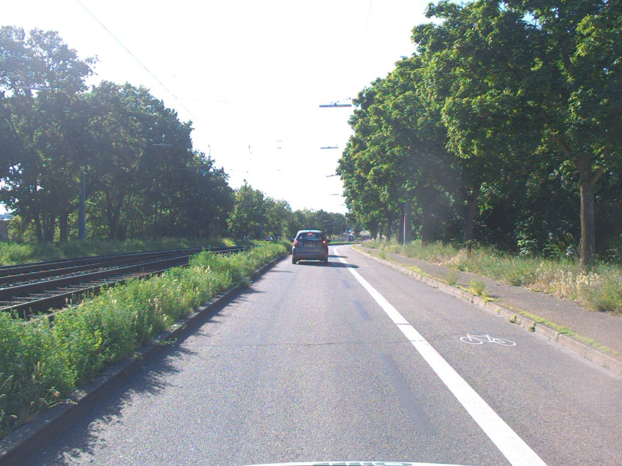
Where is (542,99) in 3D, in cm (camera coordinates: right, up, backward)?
(514, 283, -1377)

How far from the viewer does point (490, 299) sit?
13263mm

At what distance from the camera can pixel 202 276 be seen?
13718 millimetres

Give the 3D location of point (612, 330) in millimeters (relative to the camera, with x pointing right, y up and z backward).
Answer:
(4513, -1386, -9262)

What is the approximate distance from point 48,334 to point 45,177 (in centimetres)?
3836

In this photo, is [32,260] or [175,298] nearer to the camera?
[175,298]

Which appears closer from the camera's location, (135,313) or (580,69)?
(135,313)

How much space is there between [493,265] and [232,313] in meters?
11.5

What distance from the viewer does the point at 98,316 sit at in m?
6.87

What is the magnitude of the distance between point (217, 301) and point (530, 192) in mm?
19533

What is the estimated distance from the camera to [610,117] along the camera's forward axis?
1414 centimetres

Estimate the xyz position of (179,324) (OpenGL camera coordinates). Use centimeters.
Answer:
(-183, -121, -880)

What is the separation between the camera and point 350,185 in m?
62.1

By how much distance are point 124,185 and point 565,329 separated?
53.5 metres

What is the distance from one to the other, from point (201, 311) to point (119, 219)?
69.5 m

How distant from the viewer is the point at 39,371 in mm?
5236

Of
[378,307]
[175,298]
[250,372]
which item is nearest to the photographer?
[250,372]

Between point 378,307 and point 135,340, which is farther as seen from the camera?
point 378,307

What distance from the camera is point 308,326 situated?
32.1 ft

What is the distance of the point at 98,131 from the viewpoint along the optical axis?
4048cm

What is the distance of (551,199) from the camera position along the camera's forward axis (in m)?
30.0

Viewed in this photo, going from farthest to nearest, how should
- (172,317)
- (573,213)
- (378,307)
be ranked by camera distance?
1. (573,213)
2. (378,307)
3. (172,317)

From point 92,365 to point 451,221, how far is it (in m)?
48.4
